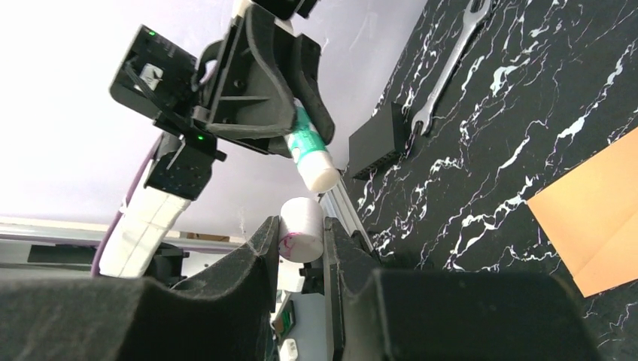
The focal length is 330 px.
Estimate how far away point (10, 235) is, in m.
0.71
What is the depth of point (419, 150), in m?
0.56
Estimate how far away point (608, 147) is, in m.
0.30
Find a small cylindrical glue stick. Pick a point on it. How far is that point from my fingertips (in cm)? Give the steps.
Where the fingertips would meet: at (302, 222), depth ≈ 14.9 cm
Small cylindrical glue stick: at (302, 210), depth ≈ 13.9 cm
Forward = object depth − fingertip depth = 13.9 − 14.9 = -1.0 cm
Right of the fingertips ≈ 0.0 cm
Down from the fingertips ≈ -0.6 cm
Total distance = √(forward² + right² + down²) = √((-1.0)² + 0.0² + (-0.6)²) = 1.2 cm
